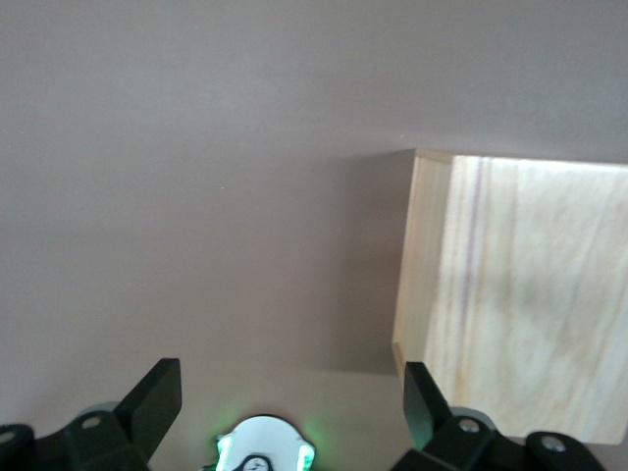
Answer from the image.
point (156, 399) camera depth ... 127 mm
point (377, 46) camera depth ... 569 mm
point (234, 47) camera depth ... 580 mm
point (483, 334) camera depth ... 445 mm
